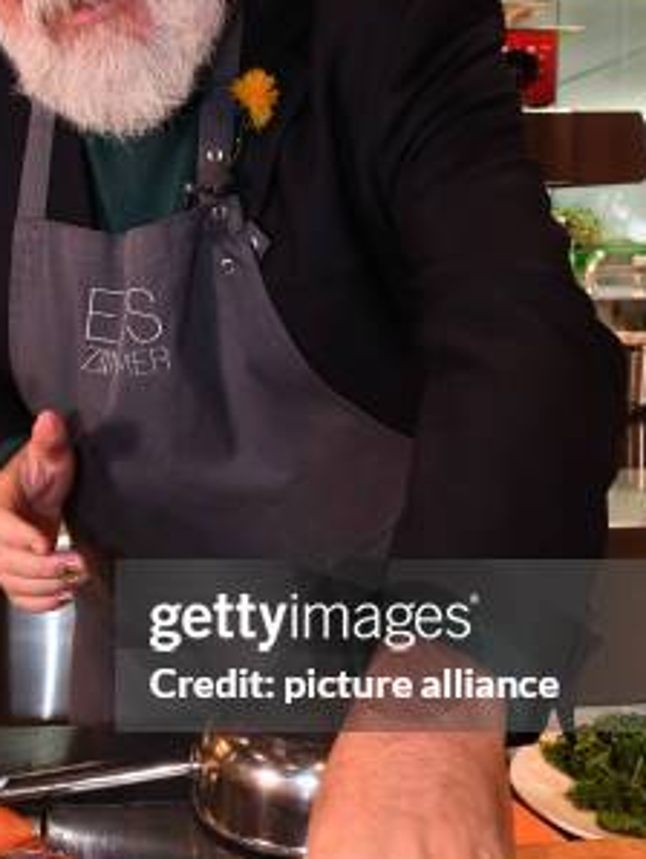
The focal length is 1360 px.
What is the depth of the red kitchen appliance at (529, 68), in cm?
221.5
